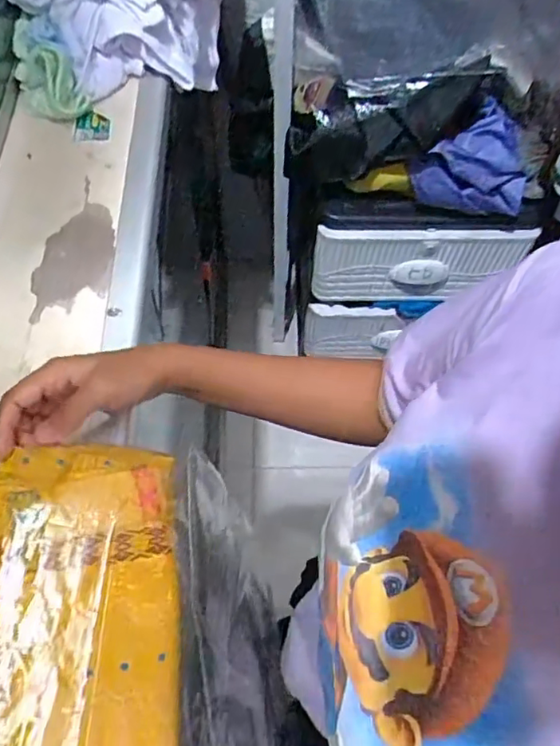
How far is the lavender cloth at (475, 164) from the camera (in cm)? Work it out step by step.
Endpoints: (487, 96), (487, 216)
Real size ≈ 18.6 cm
Size in pixels = 216 − 96 = 120 px
Focal length ≈ 570 px
Distance = focal length × real size / size in pixels = 570 × 18.6 / 120 = 88.3 cm
